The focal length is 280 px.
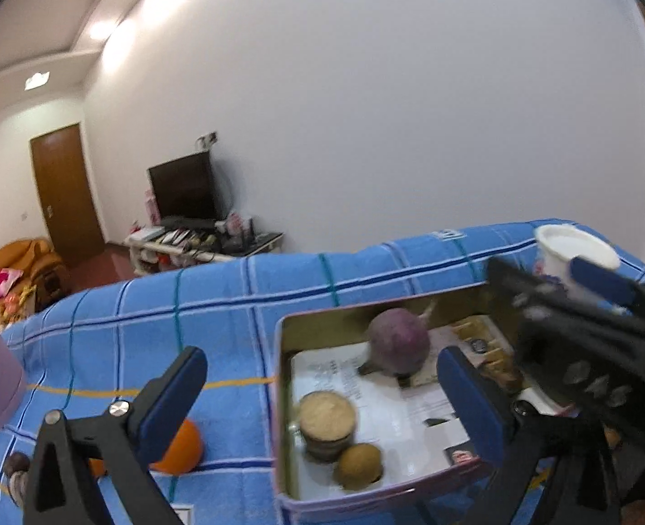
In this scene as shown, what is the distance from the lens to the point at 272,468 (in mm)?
142

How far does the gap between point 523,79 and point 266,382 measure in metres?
1.246

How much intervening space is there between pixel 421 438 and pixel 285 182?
55.62 inches

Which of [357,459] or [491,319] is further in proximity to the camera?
[491,319]

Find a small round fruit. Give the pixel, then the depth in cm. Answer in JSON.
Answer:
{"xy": [359, 466], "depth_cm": 12.1}

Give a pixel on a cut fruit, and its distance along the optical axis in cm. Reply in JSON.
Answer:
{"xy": [328, 416], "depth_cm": 14.4}

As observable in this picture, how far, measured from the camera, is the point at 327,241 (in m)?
1.454

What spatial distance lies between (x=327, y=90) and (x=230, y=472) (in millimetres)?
1347

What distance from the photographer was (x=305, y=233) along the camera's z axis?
1500 millimetres

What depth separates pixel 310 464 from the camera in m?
0.143

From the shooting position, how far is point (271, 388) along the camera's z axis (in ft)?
0.680

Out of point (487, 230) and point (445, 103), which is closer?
point (487, 230)

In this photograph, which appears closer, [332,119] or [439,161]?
[439,161]

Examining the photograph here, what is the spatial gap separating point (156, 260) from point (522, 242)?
87.00 inches

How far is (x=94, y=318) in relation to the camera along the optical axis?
0.760ft

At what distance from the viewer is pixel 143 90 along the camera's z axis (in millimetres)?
1671

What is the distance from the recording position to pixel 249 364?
0.752 feet

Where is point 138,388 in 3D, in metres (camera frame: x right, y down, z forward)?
(-0.174, 0.117, 0.199)

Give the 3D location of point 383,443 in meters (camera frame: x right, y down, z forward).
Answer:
(0.041, 0.120, 0.152)
